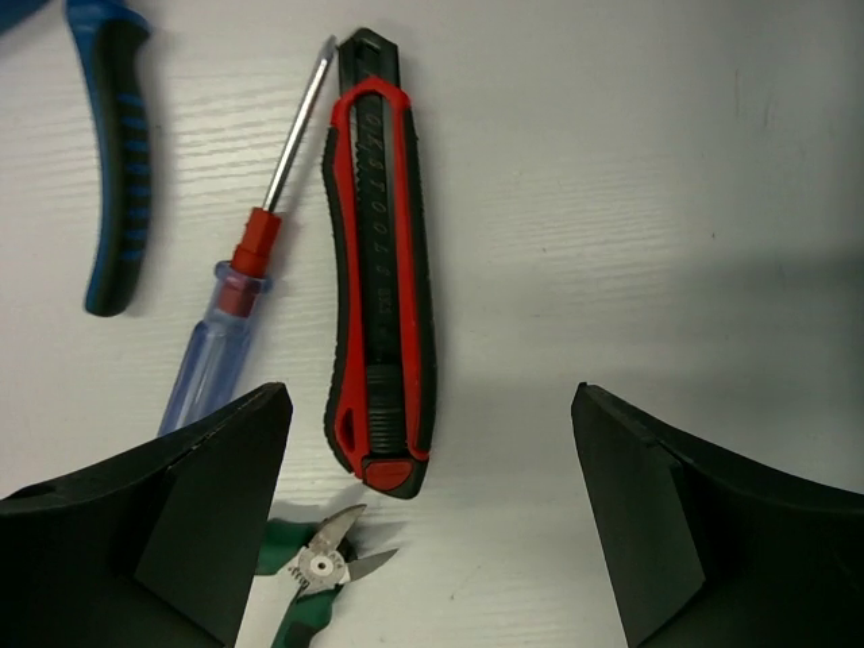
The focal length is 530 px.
Query: If the worktop at (648, 162) gets towed away from the middle of the image, which side goes first, left or right?
Result: Right
Query: Which side of the red-black knife at (380, 270), right or left in the camera view, faces away from the worktop at (648, 162)?
Result: Left
